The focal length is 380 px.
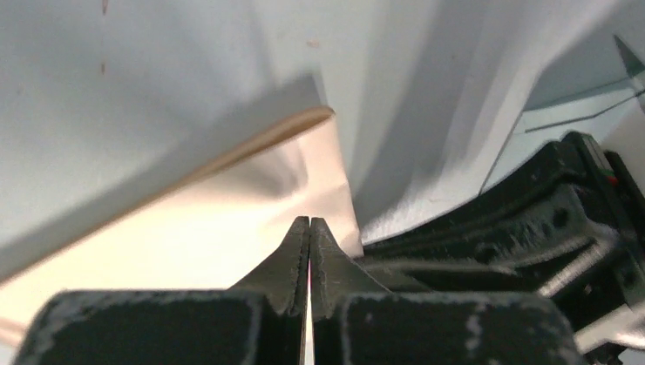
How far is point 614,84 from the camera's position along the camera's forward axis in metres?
0.275

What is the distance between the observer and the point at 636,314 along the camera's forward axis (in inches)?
5.22

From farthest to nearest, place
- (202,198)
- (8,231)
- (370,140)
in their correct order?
(370,140) → (202,198) → (8,231)

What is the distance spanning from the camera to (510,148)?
0.810 ft

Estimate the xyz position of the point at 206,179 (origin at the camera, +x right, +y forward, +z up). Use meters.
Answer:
(-0.039, 0.126, 0.001)

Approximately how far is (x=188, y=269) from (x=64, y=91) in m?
0.086

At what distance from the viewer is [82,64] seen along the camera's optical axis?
3.36 inches

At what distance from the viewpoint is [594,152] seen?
6.32 inches

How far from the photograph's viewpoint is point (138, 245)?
0.128 meters

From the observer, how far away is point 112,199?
0.368 ft

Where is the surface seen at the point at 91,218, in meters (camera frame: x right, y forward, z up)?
(-0.071, 0.113, -0.011)

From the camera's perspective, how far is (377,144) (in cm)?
16.8

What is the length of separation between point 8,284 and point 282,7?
4.57 inches

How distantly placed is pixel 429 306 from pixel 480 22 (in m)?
0.151

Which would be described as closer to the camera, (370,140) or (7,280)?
(7,280)

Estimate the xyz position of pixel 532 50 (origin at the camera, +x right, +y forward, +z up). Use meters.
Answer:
(0.105, 0.188, 0.066)

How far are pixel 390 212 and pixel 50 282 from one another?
16.1cm

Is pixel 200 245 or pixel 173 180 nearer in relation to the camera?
pixel 173 180

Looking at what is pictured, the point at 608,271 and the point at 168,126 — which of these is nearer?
the point at 168,126

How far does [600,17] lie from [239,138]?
8.21 inches

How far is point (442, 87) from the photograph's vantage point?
16.7cm

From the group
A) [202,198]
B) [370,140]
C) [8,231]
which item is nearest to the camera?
[8,231]
